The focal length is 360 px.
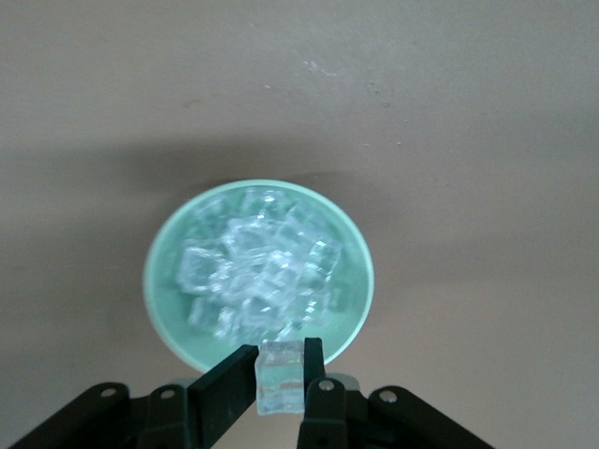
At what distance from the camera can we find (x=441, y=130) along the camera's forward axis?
249 mm

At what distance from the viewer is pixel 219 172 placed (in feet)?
0.808

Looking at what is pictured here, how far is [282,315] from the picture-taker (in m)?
0.235

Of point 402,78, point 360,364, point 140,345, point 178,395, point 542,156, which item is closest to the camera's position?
point 178,395

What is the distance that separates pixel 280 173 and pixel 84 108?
0.131 meters

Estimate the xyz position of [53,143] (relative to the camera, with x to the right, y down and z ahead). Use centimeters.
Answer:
(-16.0, -5.3, 23.2)

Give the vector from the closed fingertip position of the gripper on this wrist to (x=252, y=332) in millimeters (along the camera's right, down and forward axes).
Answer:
(-22, 10, 74)

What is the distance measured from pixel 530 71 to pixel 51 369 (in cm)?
41.5

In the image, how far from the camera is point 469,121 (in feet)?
0.814

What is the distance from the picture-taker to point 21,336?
10.73 inches

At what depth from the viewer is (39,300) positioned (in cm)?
26.5

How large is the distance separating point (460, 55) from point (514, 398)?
0.302 m

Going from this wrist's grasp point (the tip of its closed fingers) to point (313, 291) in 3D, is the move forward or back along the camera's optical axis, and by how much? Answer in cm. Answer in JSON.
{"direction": "forward", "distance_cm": 7.1}

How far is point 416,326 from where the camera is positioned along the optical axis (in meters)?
0.298

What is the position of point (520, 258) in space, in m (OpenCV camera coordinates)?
(0.174, 0.026, 0.285)

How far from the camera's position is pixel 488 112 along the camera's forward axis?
0.247 meters

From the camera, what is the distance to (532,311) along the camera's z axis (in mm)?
302

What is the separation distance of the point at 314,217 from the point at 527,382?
26.8 cm

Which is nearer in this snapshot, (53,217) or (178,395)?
(178,395)

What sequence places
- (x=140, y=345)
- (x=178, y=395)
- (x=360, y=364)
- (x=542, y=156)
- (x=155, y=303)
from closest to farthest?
(x=178, y=395) → (x=155, y=303) → (x=542, y=156) → (x=140, y=345) → (x=360, y=364)

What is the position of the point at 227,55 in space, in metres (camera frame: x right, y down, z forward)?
(-0.046, -0.106, 0.224)

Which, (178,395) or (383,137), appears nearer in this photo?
(178,395)

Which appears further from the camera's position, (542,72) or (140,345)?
(140,345)

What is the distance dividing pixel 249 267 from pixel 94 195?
0.395 ft

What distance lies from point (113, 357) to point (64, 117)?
0.599 ft

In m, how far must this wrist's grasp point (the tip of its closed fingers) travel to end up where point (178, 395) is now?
0.062

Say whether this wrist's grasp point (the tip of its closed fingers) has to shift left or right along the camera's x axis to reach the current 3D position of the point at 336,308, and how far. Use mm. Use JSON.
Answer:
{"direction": "right", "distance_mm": 34}
